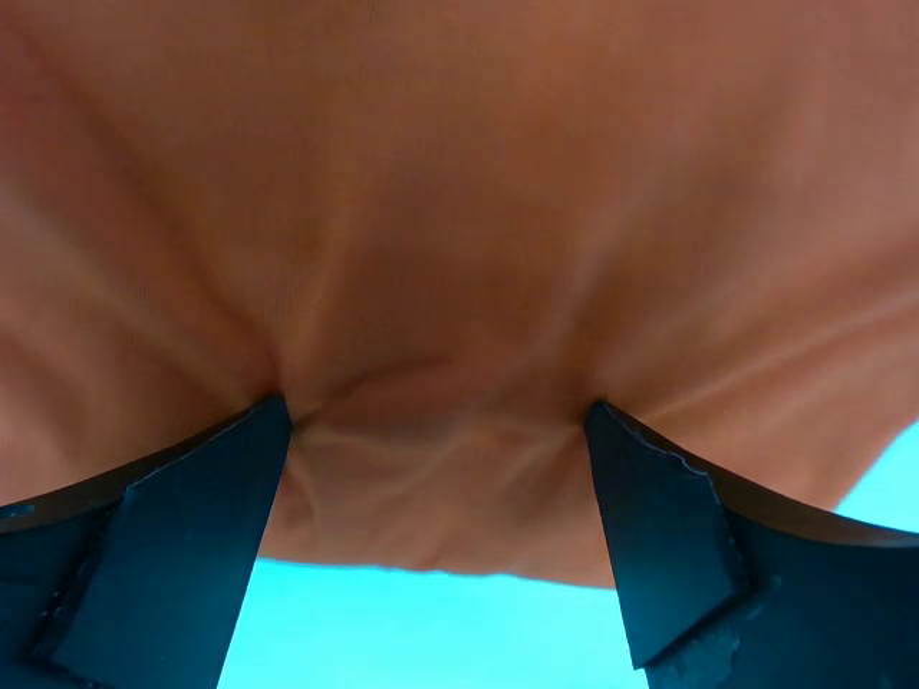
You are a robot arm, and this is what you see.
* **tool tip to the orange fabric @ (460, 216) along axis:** 12 millimetres.
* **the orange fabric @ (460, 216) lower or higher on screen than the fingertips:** Higher.
